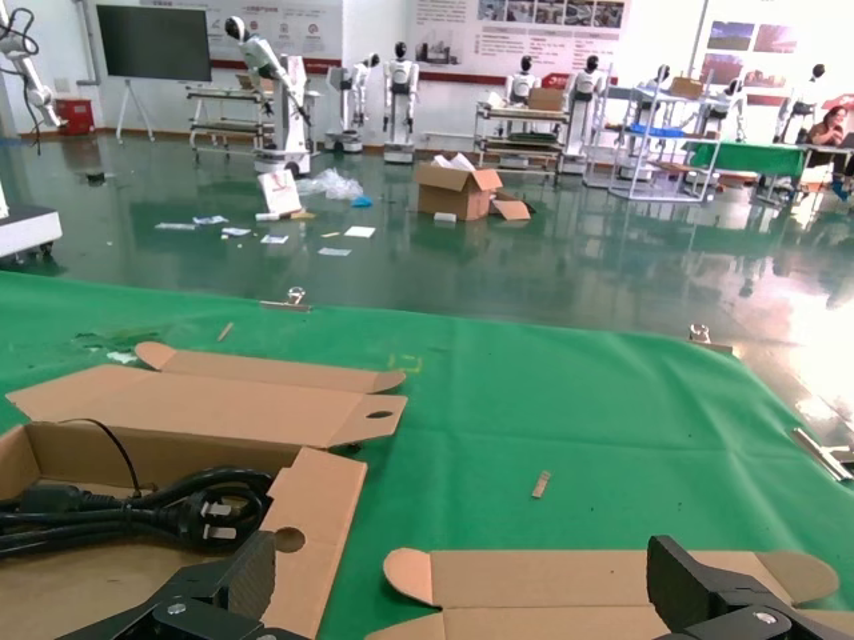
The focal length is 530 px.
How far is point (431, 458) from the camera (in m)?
0.47
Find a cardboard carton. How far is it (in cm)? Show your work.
Location: (455, 192)
Endpoints: (419, 190), (490, 196)
Apparent span = √((490 - 419)² + (196 - 190)²) = 71 px
Real span ≈ 56.3 cm
Depth = focal length × real span / apparent span = 530 × 56.3 / 71 = 420.3 cm
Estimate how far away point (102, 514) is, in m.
0.35
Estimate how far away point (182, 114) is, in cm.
577.3
